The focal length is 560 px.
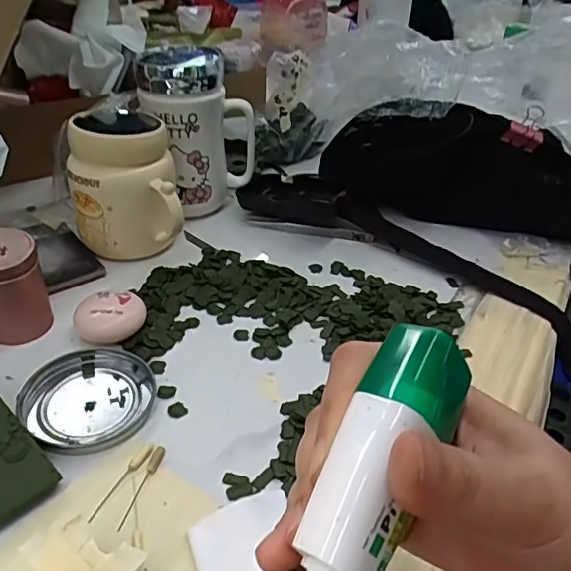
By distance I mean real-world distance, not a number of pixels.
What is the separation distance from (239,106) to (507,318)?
29.0 cm

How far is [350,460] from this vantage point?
0.15m

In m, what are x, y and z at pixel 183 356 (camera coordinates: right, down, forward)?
(-0.070, 0.049, 0.384)

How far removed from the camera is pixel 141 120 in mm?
477

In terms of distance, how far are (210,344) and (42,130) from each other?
12.92 inches

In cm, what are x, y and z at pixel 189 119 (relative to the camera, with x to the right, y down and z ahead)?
(-8.2, -14.2, 47.5)

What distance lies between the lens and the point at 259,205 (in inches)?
20.98

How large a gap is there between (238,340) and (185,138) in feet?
0.64

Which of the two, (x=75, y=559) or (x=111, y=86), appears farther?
(x=111, y=86)

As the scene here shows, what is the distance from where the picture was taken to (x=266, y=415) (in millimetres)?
346

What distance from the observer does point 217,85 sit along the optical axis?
19.17 inches

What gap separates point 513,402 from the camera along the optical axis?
14.62 inches

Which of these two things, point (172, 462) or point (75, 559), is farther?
point (172, 462)

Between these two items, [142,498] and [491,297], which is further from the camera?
[491,297]

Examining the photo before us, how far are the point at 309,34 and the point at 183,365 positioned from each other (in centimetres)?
66.7

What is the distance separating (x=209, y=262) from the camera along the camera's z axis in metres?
0.47

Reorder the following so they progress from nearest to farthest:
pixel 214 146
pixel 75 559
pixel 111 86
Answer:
pixel 75 559 < pixel 214 146 < pixel 111 86

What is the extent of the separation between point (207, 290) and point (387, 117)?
8.96 inches

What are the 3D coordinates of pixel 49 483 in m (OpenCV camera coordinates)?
(-0.124, 0.104, 0.292)

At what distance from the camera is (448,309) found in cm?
43.6

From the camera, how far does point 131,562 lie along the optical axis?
23.6 cm

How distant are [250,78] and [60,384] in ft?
1.53

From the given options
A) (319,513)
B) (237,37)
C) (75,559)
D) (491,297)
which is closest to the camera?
(319,513)
